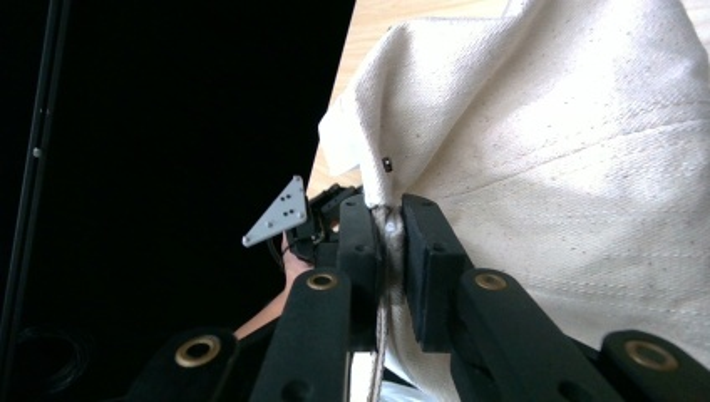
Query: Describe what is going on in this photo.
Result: A black gripper is pinching the edge of a cream-coloured, stitched piece of fabric over a light wooden surface. To the left is a dark area, with a grey triangular plate and part of a person's arm visible near the gripper.
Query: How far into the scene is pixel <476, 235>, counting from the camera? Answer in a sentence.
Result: The estimated depth of pixel <476, 235> from the camera is 6.9 inches.
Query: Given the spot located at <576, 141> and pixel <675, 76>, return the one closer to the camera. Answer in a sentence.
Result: Checking the spot located at <576, 141> against pixel <675, 76>, the one with less depth is pixel <675, 76>.
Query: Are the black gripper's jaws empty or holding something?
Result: Holding something
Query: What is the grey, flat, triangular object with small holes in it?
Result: It is a metal-looking plate or bracket, apparently part of some mechanical hardware.
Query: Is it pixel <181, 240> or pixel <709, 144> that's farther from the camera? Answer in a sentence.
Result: Between pixel <181, 240> and pixel <709, 144>, the greater distance from the camera belongs to pixel <181, 240>.
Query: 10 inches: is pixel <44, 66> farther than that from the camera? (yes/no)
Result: yes
